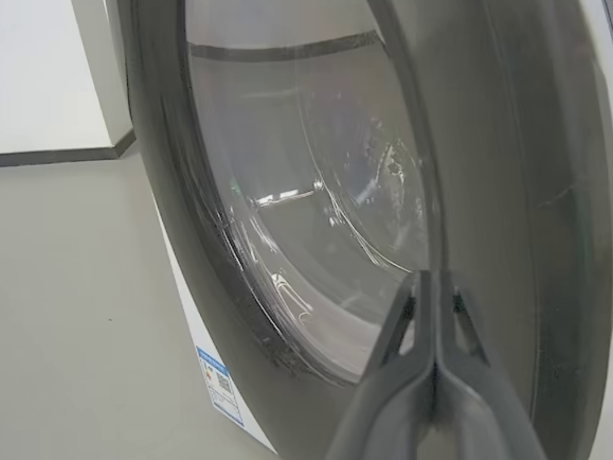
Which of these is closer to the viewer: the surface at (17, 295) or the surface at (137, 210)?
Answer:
The surface at (17, 295).
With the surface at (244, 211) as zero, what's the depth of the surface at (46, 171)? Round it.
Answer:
Approximately 46 in.
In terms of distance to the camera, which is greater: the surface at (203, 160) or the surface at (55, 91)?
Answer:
The surface at (55, 91).
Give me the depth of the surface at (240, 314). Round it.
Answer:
Approximately 19 in.
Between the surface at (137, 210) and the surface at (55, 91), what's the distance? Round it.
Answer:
Approximately 16 in.
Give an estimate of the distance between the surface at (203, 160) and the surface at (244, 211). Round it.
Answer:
Approximately 2 in.
